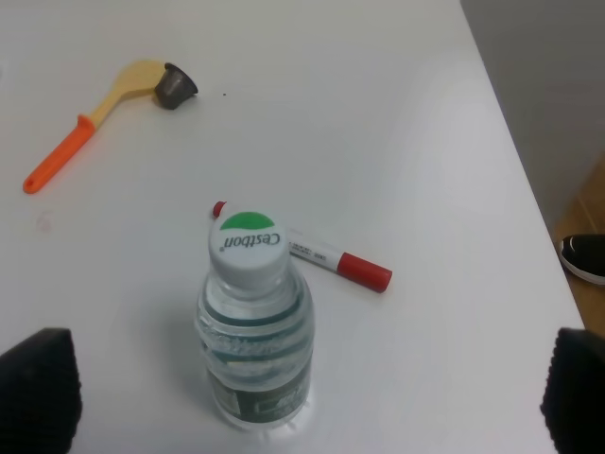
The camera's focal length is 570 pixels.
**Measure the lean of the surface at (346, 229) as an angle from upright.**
About 90 deg.

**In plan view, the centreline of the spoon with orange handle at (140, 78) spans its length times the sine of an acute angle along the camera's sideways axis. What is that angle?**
About 22 deg.

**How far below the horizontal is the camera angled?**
About 54 deg.

